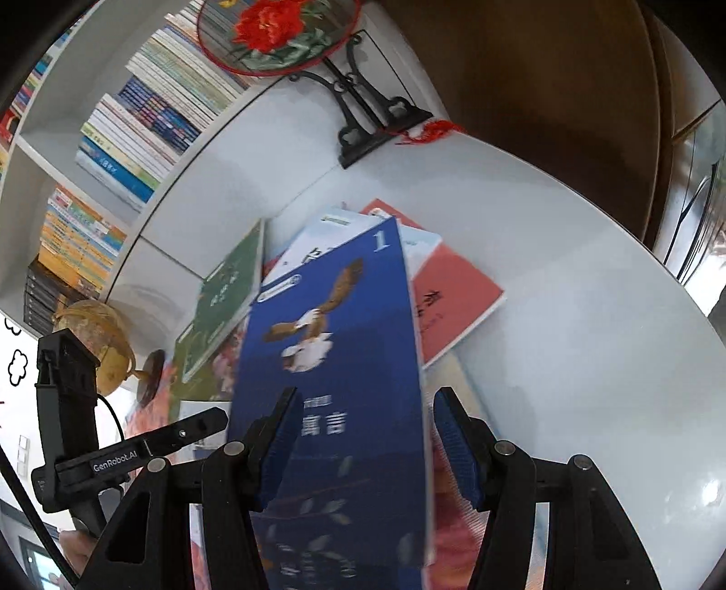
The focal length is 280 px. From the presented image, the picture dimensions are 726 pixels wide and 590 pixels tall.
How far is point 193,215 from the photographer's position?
37.6 centimetres

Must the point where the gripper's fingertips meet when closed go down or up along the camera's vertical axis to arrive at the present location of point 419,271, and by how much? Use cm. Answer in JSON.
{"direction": "up", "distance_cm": 7.0}

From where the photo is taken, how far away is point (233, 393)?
225mm

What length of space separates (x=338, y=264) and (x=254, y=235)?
228mm

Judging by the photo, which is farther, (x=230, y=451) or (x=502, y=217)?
(x=502, y=217)

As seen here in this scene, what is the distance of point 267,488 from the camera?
6.8cm

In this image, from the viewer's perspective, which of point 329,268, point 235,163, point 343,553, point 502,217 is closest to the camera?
point 343,553

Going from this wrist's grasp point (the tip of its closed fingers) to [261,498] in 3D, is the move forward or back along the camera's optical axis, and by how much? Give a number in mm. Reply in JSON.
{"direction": "back", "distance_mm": 66}

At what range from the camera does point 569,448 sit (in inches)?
4.03

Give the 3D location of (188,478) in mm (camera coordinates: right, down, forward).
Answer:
(-54, 49, 63)

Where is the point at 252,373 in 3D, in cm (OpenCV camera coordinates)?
(-9.6, 4.5, 22.2)

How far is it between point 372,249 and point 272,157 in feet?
0.914

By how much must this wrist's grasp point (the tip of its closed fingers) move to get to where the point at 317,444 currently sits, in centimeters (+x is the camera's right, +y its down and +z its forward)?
(-3.0, 3.8, 2.5)

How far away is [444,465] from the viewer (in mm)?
124

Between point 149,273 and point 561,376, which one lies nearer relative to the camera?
point 561,376

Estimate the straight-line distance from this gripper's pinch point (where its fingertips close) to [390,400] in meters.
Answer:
0.021

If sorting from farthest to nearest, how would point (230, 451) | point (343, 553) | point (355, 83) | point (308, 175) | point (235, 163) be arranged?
point (308, 175), point (235, 163), point (355, 83), point (343, 553), point (230, 451)

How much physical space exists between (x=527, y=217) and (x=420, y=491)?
0.198m

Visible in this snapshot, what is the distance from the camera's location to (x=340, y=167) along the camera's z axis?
385 mm

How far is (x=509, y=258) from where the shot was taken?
0.564ft

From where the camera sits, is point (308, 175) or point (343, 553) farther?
point (308, 175)

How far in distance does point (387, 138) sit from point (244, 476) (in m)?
0.421

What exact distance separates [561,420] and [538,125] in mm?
234

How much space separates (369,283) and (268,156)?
12.12 inches

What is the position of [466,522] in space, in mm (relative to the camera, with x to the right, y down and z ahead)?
(49, 98, 102)

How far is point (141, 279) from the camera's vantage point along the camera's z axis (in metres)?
0.409

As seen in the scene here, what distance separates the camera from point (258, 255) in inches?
12.87
